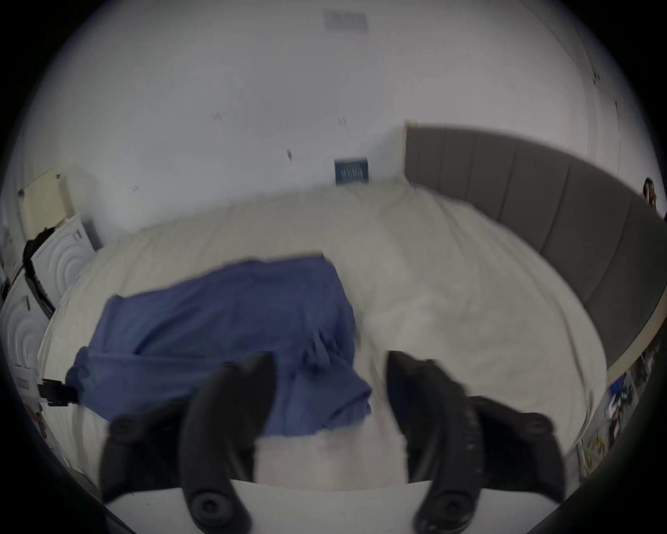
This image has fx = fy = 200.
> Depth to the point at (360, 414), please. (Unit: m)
Looks like 0.160 m.
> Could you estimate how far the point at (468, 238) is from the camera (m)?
It's about 0.394 m away.
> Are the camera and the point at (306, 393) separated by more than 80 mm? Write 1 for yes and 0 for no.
1
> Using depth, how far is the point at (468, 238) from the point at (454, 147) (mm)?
Roughly 373 mm in a straight line.
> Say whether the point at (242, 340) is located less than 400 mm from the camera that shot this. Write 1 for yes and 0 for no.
1
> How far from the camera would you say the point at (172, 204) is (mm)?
Estimated at 843 mm.
